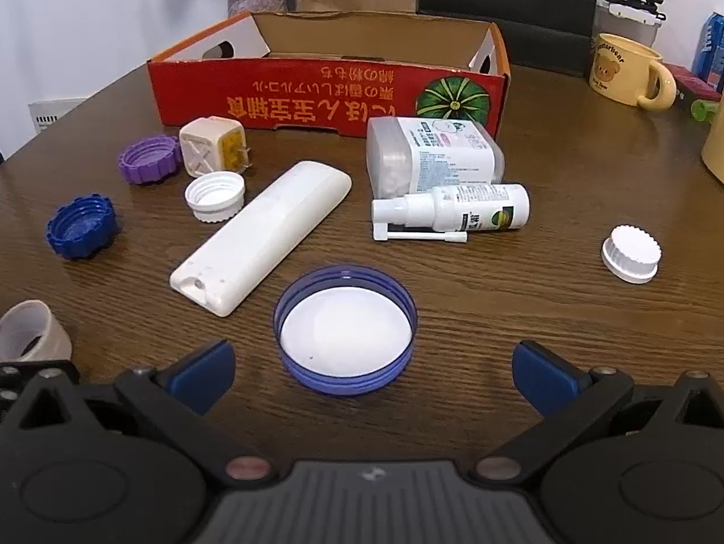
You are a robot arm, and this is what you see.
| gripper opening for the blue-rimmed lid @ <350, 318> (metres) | 0.068 |
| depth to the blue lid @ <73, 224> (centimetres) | 25.4 |
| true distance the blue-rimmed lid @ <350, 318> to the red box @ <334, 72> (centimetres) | 20.7 |
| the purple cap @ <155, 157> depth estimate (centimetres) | 30.6 |
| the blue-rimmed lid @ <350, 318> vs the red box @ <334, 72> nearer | blue-rimmed lid |
